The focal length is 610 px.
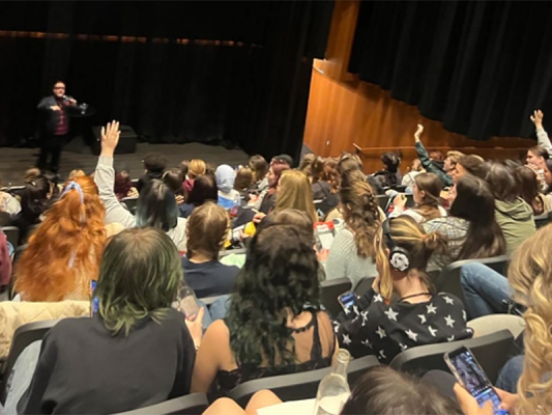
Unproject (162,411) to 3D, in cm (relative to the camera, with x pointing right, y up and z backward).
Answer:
(-32, -57, -171)

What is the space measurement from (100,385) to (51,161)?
6.65 metres

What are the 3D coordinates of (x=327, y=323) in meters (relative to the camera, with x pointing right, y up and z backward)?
(0.18, -0.39, -2.07)

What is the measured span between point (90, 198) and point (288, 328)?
52.7 inches

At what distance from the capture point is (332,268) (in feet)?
10.2

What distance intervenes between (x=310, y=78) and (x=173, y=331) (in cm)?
824

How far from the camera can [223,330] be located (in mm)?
2000

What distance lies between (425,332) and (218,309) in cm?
83

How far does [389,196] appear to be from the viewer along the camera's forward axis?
5.08 m

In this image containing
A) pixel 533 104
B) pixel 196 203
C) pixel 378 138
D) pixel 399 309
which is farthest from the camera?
pixel 378 138

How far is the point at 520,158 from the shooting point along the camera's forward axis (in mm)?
8521

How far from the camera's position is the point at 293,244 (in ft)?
6.65

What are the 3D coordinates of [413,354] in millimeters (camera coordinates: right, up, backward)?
(454, -483, -2012)

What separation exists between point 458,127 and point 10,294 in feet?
21.5

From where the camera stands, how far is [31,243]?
2.64 meters

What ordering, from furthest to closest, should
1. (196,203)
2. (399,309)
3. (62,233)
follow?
1. (196,203)
2. (62,233)
3. (399,309)

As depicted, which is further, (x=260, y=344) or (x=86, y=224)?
(x=86, y=224)

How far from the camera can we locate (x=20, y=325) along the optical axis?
228 cm

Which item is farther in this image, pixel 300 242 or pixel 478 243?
pixel 478 243

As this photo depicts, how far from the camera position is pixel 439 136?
8.98m

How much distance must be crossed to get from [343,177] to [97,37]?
6.60 meters

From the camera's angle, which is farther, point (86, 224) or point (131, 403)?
point (86, 224)

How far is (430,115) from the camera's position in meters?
8.44
